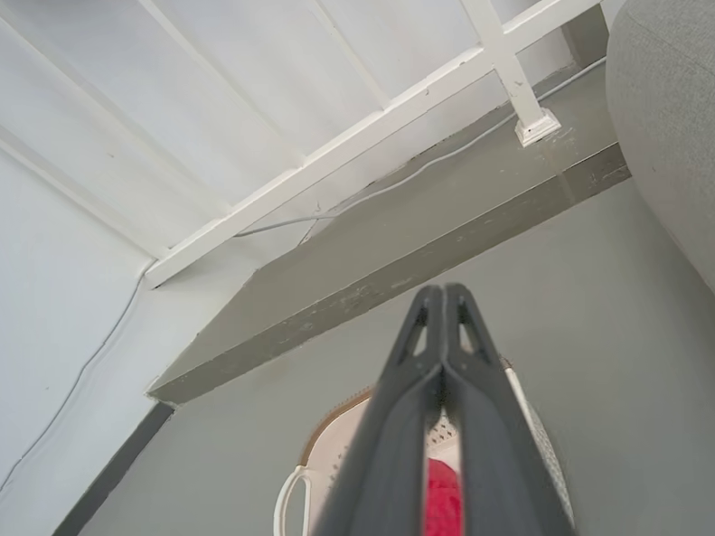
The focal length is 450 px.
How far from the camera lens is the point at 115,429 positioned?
1.084 meters

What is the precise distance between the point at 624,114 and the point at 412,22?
61.9 cm

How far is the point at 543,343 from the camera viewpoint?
0.572 metres

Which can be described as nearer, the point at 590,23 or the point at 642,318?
the point at 642,318

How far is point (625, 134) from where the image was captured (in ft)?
1.380

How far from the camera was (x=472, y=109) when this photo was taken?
38.54 inches

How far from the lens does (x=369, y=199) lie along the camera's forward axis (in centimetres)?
103.6

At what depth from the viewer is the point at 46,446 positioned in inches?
40.15

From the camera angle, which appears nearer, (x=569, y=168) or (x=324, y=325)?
(x=569, y=168)

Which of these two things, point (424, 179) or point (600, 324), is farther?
point (424, 179)

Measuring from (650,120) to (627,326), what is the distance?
27.4cm

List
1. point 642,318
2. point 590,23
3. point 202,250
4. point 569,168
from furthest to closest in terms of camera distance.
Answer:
point 202,250, point 590,23, point 569,168, point 642,318

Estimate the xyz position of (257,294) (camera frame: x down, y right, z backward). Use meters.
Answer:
(0.061, -0.227, -1.071)

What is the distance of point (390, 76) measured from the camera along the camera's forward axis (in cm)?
95.8

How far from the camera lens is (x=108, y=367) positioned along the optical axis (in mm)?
1046

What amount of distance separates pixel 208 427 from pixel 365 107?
76.9cm

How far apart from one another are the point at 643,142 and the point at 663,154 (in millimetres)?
43

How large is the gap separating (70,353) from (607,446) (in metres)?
1.023

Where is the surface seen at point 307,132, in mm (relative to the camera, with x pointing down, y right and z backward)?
(-315, -113, -1058)

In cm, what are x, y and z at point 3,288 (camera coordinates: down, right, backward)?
(3.9, -66.5, -92.5)

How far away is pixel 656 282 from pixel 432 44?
66.7 cm

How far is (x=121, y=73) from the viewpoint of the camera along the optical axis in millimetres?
965

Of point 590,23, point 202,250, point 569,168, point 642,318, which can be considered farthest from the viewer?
point 202,250
